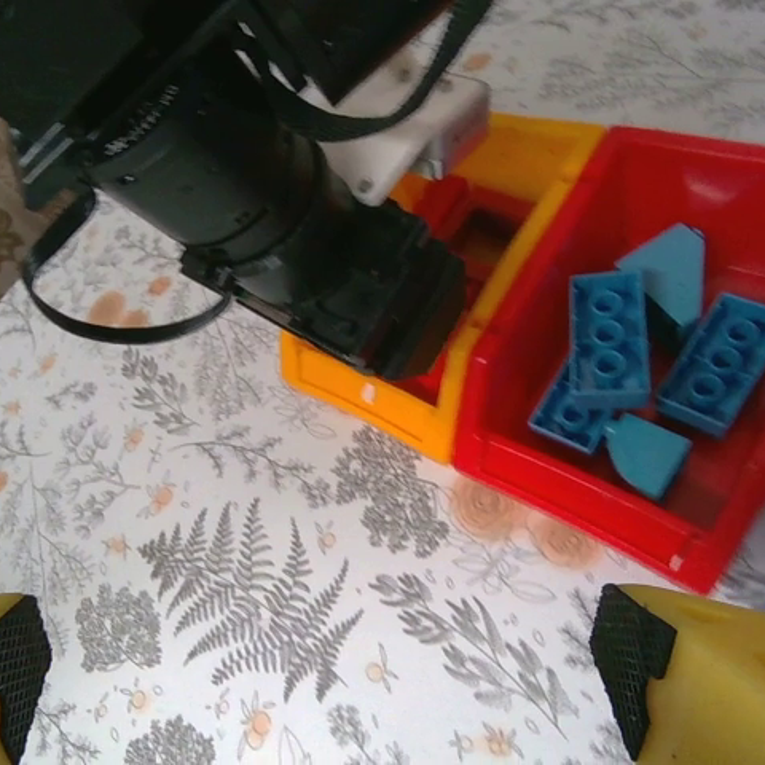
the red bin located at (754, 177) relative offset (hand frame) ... right: 19.5 cm, up: 3.9 cm and forward: 21.2 cm
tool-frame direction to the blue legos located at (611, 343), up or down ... down
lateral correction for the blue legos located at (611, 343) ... right: 13.6 cm
